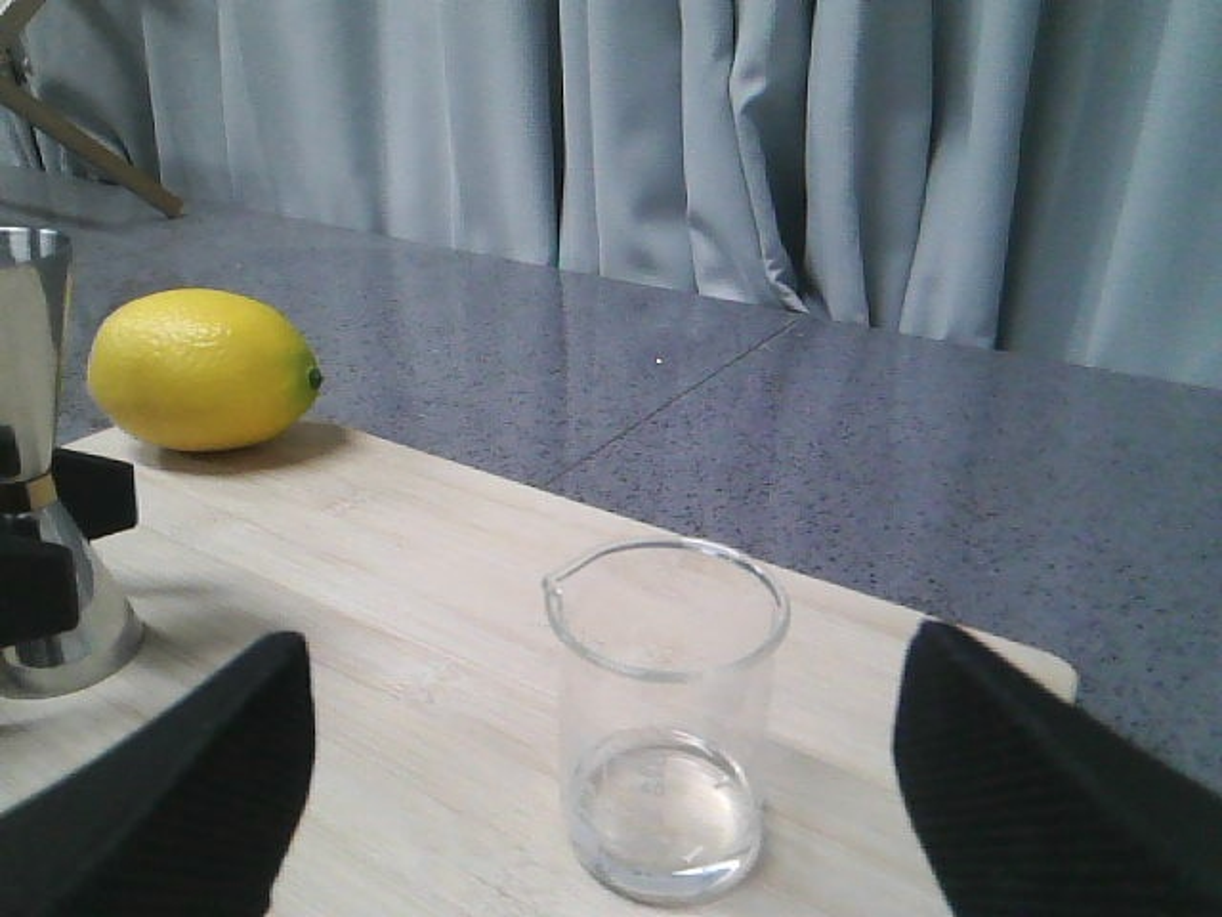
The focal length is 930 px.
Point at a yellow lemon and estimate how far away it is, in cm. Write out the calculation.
Location: (201, 371)
Endpoints: (204, 289), (204, 449)
Apparent size = 449 - 289 = 160 px
Physical size ≈ 6.1 cm
Distance from the camera = focal length × physical size / apparent size = 930 × 6.1 / 160 = 35.5 cm
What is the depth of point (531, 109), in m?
0.69
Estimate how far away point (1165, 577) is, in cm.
33.8
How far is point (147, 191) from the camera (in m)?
0.83
